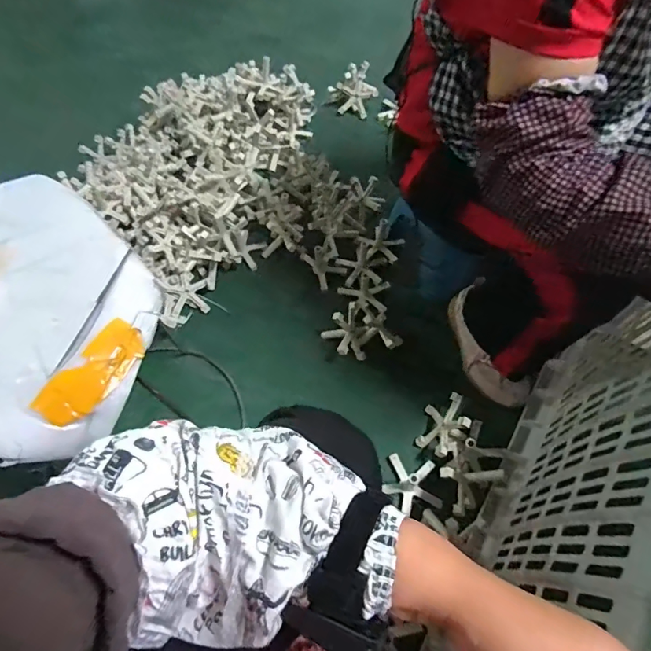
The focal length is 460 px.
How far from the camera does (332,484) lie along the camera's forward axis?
0.293 metres

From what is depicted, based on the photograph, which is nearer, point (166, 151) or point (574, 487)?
point (574, 487)

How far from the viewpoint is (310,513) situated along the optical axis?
27.1 centimetres

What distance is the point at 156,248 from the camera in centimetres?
92.6

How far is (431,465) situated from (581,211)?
0.479 metres

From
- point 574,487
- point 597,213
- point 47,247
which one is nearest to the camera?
point 597,213

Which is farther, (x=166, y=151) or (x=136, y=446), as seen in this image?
(x=166, y=151)

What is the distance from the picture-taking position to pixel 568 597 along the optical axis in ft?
1.352

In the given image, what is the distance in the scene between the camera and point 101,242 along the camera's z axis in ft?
1.520

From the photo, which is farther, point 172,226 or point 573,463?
point 172,226

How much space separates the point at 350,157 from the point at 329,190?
0.712 feet

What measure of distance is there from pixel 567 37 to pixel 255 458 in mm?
443

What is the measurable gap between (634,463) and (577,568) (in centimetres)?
11.2

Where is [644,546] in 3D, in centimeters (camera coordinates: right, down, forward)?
(25.3, 17.5, 36.1)

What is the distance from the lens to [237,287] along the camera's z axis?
0.974 m

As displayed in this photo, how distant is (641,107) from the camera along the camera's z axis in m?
0.627

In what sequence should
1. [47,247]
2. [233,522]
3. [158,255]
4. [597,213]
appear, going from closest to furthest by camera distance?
[233,522], [597,213], [47,247], [158,255]

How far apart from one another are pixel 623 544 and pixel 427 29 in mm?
613

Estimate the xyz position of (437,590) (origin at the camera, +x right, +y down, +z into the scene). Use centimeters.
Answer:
(6.6, 15.6, 26.8)

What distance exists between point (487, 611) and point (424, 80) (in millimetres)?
627

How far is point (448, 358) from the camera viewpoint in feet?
2.823

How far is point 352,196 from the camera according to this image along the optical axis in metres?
1.015

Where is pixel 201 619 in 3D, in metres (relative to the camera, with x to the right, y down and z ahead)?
(-0.088, 0.208, 0.322)
